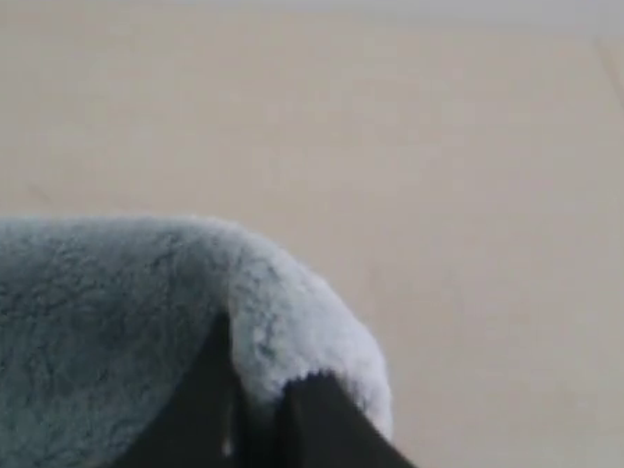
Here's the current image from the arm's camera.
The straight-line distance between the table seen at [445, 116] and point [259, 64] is 16.0 cm.
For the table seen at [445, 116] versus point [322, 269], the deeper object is the table seen at [445, 116].
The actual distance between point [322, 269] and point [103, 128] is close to 19.7 cm.
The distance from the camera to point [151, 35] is 56.9 cm.
